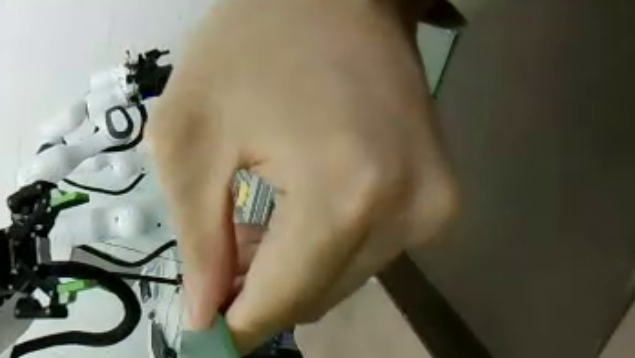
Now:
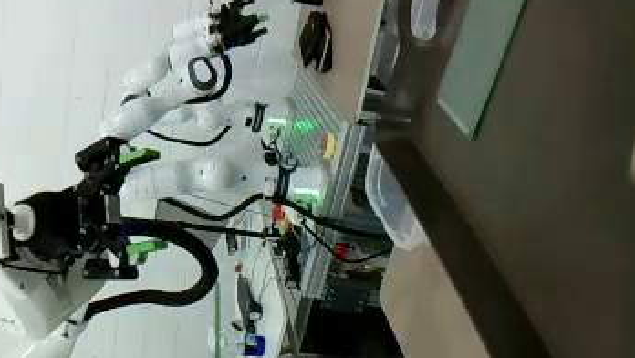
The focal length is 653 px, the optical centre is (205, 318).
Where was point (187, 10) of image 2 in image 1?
[103, 60]
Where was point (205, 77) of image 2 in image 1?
[121, 126]
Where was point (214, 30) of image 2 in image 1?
[131, 80]
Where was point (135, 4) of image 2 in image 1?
[52, 53]
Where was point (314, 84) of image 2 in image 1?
hidden
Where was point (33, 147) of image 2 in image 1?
out of view
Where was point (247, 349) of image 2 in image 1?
out of view
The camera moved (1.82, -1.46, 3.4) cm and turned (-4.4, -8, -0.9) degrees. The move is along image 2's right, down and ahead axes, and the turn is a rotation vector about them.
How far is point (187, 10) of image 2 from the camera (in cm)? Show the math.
In image 1: (103, 60)
Lens distortion: too large to triangulate
Depth ≈ 273.7 cm
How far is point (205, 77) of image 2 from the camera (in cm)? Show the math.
In image 1: (121, 126)
Lens distortion: too large to triangulate
Depth ≈ 188.5 cm
